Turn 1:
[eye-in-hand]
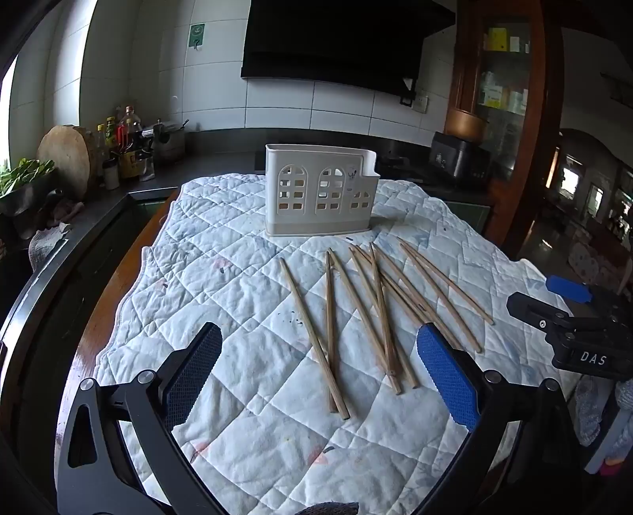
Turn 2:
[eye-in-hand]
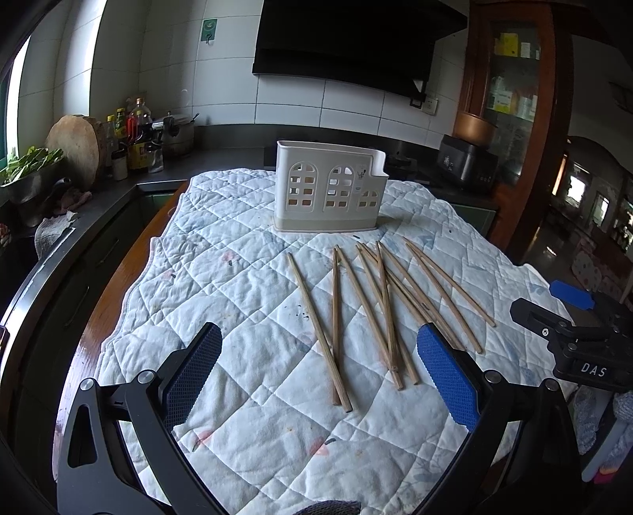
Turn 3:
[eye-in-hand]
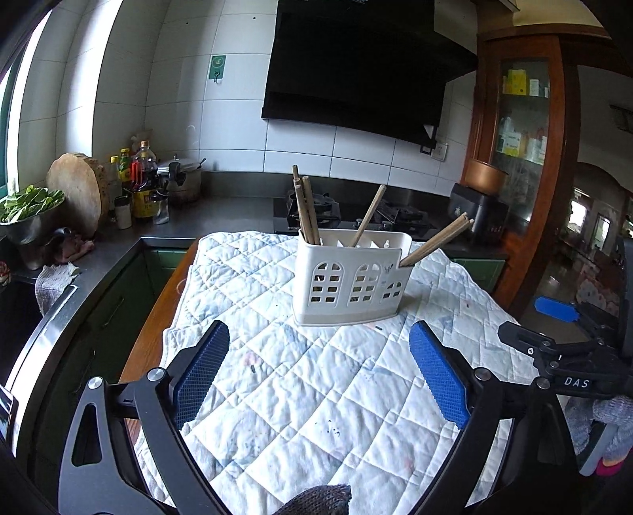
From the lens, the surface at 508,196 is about 102.6cm away.
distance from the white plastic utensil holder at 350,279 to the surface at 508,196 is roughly 126.5cm
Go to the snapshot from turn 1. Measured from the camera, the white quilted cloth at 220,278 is 30.2cm away.
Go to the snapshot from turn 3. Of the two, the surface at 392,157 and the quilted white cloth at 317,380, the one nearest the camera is the quilted white cloth at 317,380.
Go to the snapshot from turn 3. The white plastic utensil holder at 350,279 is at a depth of 35.5cm.
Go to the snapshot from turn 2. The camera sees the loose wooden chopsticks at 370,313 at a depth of 27.4cm.
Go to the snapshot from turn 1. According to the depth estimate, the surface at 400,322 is 27.0cm from the camera.
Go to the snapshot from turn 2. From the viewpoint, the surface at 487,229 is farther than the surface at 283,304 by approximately 75.2cm.
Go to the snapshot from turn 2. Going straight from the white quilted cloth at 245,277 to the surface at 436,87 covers 148.2cm.
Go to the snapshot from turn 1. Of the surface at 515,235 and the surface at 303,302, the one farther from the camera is the surface at 515,235.
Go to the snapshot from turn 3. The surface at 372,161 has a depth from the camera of 117.8cm.
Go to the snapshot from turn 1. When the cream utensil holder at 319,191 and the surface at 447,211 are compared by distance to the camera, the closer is the cream utensil holder at 319,191.
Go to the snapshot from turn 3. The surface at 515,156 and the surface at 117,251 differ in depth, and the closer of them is the surface at 117,251.
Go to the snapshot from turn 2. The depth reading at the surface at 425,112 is 114.0cm.
